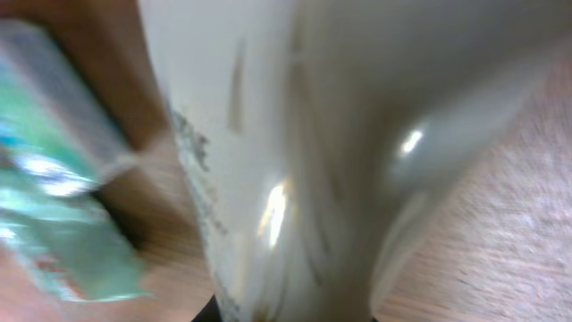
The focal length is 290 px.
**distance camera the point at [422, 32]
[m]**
About 0.083 m.

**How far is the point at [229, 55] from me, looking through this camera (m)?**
About 0.107 m.

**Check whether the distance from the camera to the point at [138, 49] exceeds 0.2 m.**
Nope.

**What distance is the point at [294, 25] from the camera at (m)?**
About 0.093 m.

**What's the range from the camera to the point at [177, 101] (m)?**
About 0.127 m.

